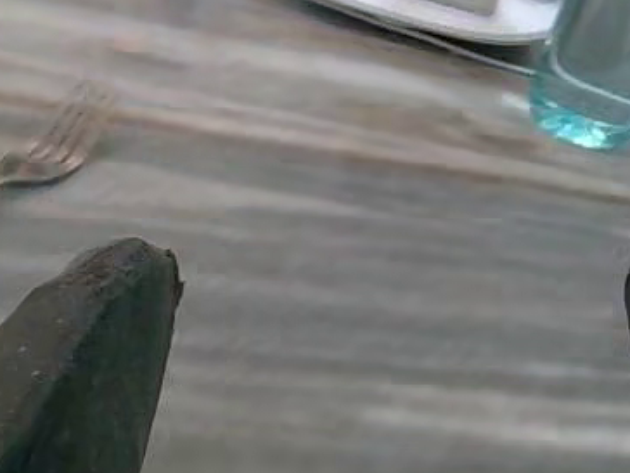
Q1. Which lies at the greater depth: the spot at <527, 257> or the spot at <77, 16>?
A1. Of the two, the spot at <527, 257> and the spot at <77, 16>, the farther is the spot at <77, 16>.

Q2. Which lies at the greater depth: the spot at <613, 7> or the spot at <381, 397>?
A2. Of the two, the spot at <613, 7> and the spot at <381, 397>, the farther is the spot at <613, 7>.

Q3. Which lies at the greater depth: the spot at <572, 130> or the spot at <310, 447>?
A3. Of the two, the spot at <572, 130> and the spot at <310, 447>, the farther is the spot at <572, 130>.

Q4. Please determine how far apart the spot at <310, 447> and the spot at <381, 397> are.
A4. Between the spot at <310, 447> and the spot at <381, 397>, the distance is 27 millimeters.

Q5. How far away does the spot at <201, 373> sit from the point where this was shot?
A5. From the viewpoint of this photo, the spot at <201, 373> is 194 millimeters away.

